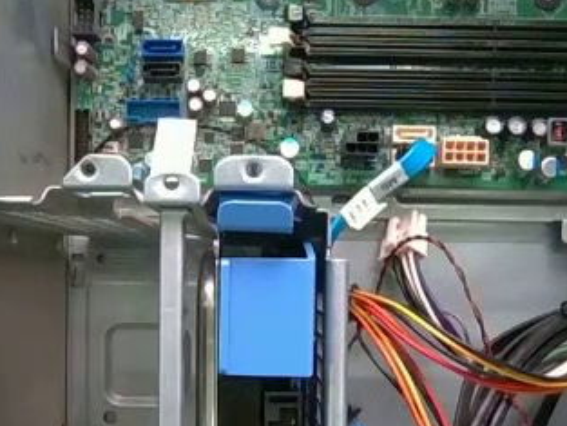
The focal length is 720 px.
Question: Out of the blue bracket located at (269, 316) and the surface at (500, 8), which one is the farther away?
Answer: The surface at (500, 8) is farther.

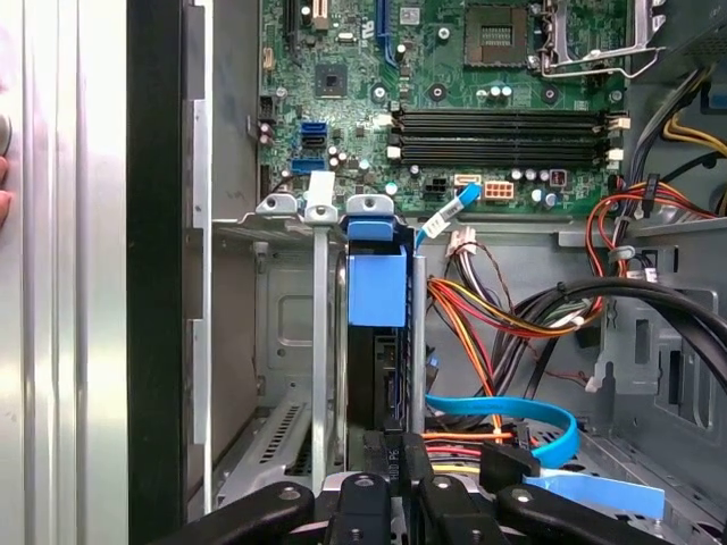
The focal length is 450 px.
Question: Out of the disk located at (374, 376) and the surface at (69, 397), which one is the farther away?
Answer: The surface at (69, 397) is farther.

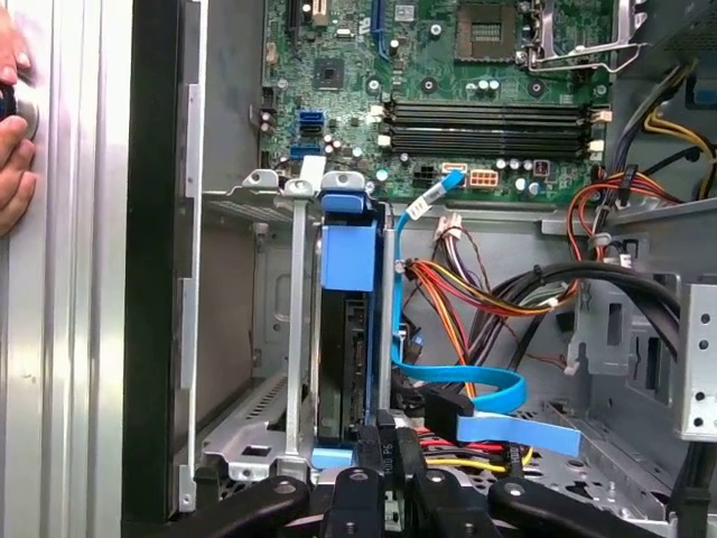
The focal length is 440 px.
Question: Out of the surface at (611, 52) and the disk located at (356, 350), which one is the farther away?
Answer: The surface at (611, 52) is farther.

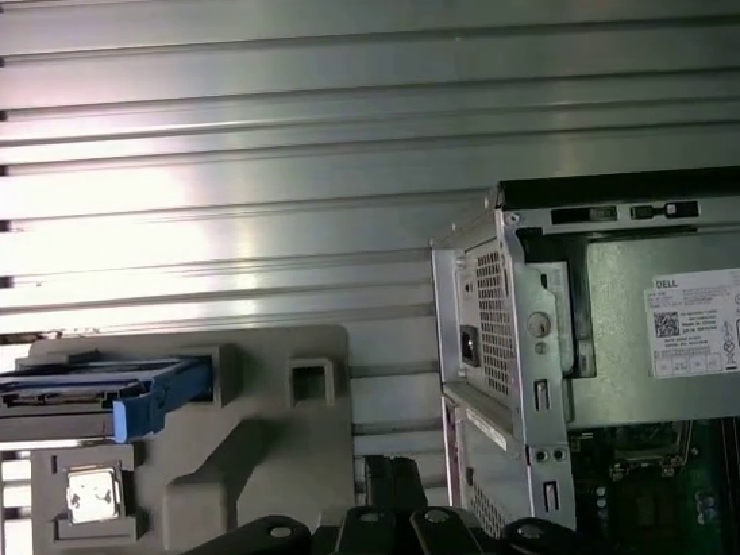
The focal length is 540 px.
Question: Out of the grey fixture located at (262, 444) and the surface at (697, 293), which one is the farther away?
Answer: The grey fixture located at (262, 444) is farther.

